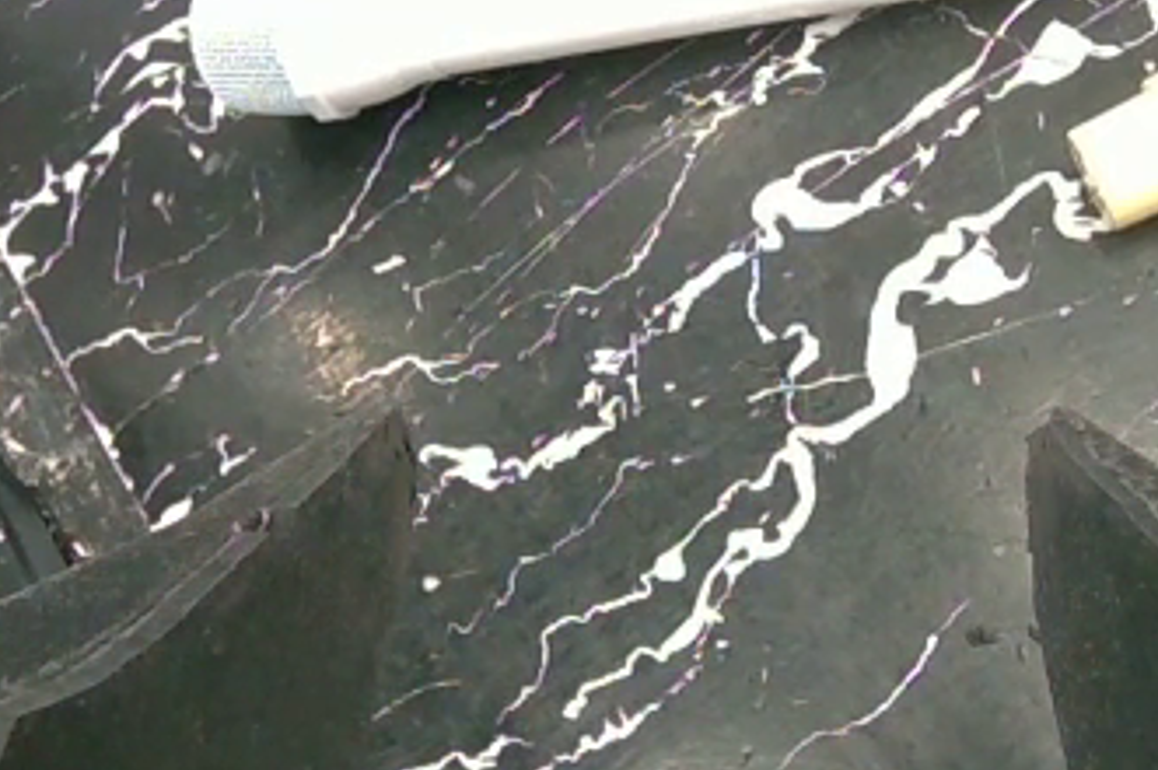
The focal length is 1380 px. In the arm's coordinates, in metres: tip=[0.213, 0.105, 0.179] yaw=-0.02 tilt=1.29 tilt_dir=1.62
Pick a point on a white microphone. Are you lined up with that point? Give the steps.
White microphone: pixel (323, 22)
Spot straight below the gripper: (896, 656)
Gap right in the picture ≈ -0.134 m
Gap up in the picture ≈ 0.153 m
Picture right, in the arm's axes = (cos(yaw), sin(yaw)) = (cos(-0.02), sin(-0.02)) = (1.000, -0.020)
Picture up, in the arm's axes = (-sin(yaw), cos(yaw)) = (0.020, 1.000)
Move = gap right × picture right + gap up × picture up = -0.134 × (1.000, -0.020) + 0.153 × (0.020, 1.000) = (-0.131, 0.156) m
Target = tip + move = (0.213, 0.105) + (-0.131, 0.156) = (0.082, 0.261) m
Distance to move = √((-0.131)² + 0.156²) = 0.204 m
Lined up (within 0.02 m)? 0.204 ≥ 0.02, so no
